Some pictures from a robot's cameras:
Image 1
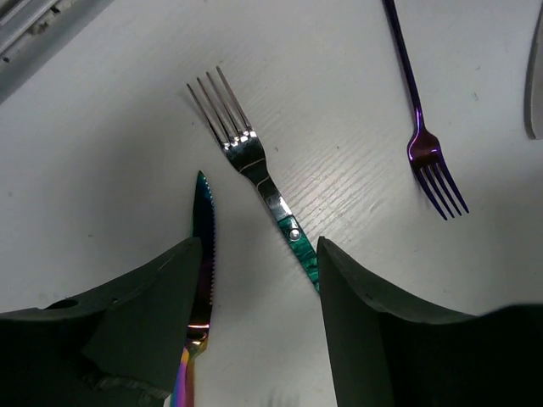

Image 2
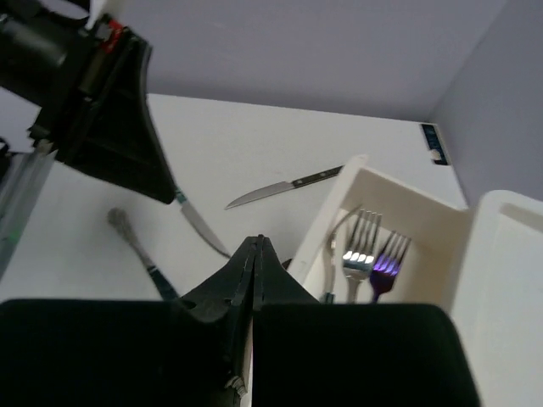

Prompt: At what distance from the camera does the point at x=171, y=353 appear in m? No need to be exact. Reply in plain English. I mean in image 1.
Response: It's 0.11 m away.

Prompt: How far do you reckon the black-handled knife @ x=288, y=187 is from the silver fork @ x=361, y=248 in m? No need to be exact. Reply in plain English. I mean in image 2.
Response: Approximately 0.25 m.

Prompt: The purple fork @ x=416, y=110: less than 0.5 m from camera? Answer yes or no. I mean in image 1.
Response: Yes

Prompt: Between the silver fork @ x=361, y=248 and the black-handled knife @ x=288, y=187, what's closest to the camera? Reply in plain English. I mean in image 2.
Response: The silver fork is the nearer one.

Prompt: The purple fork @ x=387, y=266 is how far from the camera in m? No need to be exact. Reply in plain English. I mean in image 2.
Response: Roughly 0.32 m.

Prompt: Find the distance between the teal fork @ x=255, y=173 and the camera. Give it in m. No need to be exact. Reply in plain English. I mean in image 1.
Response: Close to 0.21 m.

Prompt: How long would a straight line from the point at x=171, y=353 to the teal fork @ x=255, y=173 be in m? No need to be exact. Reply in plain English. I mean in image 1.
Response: It's about 0.13 m.

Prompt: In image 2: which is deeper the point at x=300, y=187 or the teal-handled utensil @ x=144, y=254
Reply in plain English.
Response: The farther one is the point at x=300, y=187.

